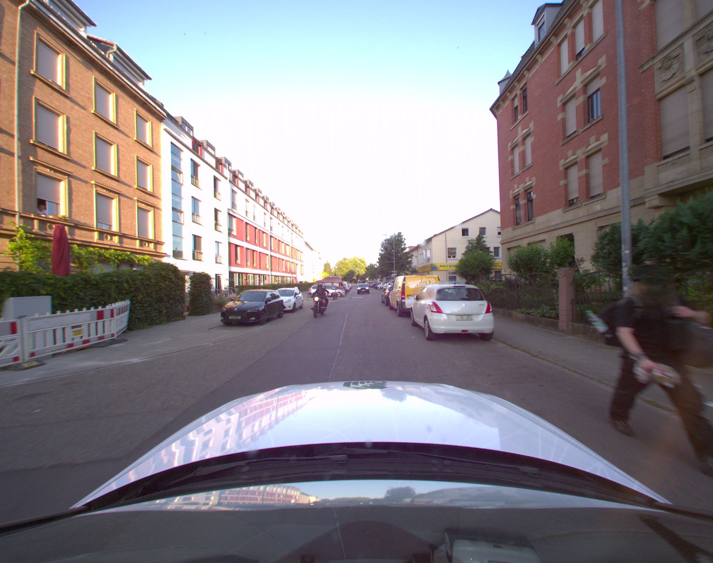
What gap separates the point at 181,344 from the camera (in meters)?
7.76

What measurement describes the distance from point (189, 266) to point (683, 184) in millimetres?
30250

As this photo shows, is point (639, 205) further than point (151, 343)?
Yes

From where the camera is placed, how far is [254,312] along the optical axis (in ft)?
35.5

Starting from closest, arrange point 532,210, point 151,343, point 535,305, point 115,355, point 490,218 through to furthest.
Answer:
1. point 115,355
2. point 151,343
3. point 535,305
4. point 532,210
5. point 490,218

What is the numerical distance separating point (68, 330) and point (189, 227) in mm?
19122

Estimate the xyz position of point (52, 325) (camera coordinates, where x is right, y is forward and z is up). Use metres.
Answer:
(-7.17, 6.19, -1.03)

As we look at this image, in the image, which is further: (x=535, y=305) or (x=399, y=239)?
(x=399, y=239)

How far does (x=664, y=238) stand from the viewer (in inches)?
181

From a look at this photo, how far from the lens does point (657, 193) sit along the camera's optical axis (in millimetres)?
9206

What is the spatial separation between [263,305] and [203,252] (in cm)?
1903

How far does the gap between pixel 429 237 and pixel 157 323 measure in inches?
1356

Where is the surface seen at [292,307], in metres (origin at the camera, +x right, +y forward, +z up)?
(-4.13, 16.01, -1.65)

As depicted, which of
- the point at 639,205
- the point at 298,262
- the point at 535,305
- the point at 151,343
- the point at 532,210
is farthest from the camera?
the point at 298,262

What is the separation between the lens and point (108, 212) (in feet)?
55.1

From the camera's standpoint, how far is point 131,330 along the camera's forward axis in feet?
32.2

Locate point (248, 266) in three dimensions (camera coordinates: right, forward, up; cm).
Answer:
(-1581, 3735, 186)

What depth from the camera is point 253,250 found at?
130 feet

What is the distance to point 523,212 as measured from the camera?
18465mm

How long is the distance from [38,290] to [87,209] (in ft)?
39.0

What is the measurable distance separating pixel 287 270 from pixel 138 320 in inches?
1884

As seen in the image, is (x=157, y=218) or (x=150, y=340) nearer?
(x=150, y=340)

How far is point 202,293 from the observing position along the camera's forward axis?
47.3ft
